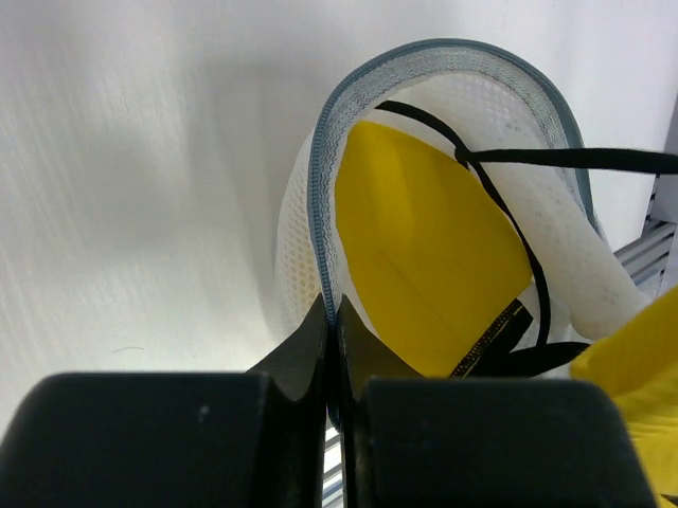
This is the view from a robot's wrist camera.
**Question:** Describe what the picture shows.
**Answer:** Two dark gripper jaws hold the grey-trimmed edge of an open white mesh bag containing yellow fabric and black straps, above a pale, smooth surface.

**Question:** Depth of the point at 458,326 from the viewer (inches)?
**Answer:** 7.8

**Question:** Please give distance of the point at 162,137 from the laundry bag located at 445,59. Report lengths in inches.
**Answer:** 4.7

**Question:** Do you think the point at 162,137 or the point at 427,26 is closer to the camera?
**Answer:** point at 162,137

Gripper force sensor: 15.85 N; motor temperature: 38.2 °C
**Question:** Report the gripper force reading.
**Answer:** The gripper force reading is 15.85 N.

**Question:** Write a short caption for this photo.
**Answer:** A gripper pinches the rim of a white mesh bag with yellow fabric inside.

**Question:** What is the depth separation between the laundry bag located at 445,59 and the point at 48,260, the farther of the two (inches)?
**Answer:** 0.9

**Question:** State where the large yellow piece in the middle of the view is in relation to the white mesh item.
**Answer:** The large yellow piece is inside the white mesh item.

